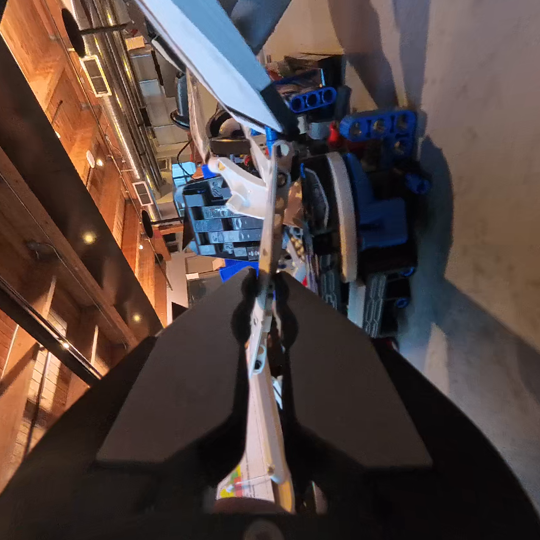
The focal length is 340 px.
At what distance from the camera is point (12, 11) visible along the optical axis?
4.975m

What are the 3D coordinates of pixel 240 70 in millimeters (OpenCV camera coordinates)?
(-9, -62, 116)

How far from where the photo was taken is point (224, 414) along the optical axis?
7.0cm

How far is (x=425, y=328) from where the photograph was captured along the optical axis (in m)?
0.131

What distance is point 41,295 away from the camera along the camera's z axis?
4.383m

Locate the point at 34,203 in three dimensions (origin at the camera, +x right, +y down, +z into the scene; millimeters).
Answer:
(-2905, -787, 4311)

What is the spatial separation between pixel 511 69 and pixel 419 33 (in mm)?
42

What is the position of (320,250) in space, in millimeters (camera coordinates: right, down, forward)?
(18, -6, 119)

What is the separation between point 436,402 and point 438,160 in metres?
0.073

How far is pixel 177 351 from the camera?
88 mm

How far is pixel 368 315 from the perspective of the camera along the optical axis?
0.129 m

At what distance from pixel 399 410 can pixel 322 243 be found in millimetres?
63

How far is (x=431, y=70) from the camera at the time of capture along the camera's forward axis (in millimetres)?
107

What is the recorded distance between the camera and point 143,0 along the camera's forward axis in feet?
0.384

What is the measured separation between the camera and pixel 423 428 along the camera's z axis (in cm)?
6.7
